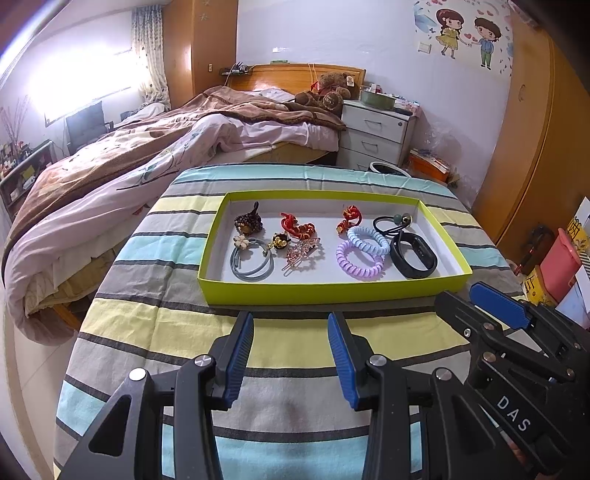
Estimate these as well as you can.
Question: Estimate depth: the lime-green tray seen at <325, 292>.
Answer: 18.5 cm

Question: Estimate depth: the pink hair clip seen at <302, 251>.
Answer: 24.6 cm

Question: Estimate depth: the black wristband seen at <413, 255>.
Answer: 25.3 cm

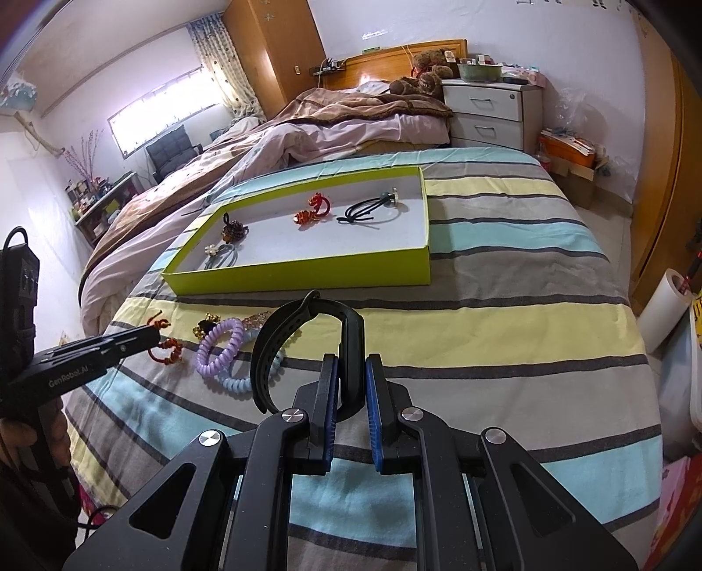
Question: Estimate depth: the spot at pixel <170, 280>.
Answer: 25.1 cm

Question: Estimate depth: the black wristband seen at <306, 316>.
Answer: 13.6 cm

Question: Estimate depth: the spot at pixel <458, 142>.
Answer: 109.8 cm

